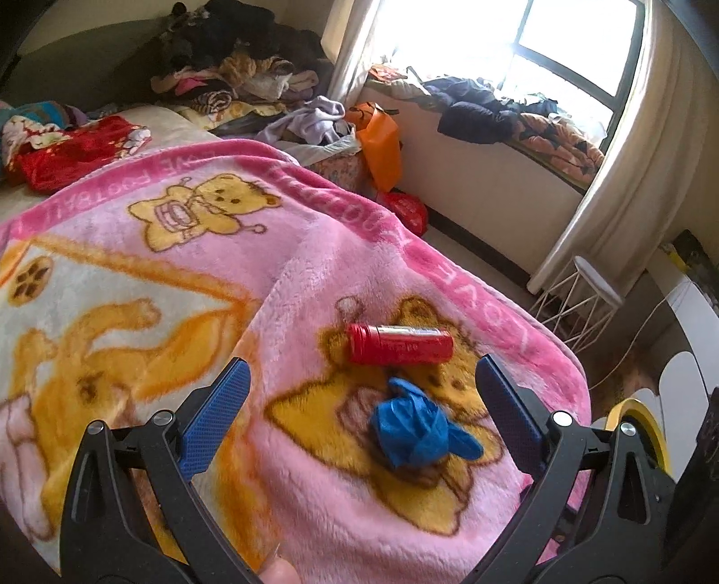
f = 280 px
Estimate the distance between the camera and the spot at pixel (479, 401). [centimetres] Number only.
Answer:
22.1
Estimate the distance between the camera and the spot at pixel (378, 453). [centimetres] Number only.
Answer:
16.4
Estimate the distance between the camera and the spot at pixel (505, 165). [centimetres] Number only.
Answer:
116.0
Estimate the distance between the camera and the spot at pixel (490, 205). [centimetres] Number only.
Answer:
130.6
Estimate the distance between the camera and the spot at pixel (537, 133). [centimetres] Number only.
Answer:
98.9
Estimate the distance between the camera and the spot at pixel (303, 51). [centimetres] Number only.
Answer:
113.1
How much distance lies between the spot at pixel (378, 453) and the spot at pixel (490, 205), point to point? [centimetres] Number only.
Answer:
143.6
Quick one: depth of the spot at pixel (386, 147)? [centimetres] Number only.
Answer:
123.7
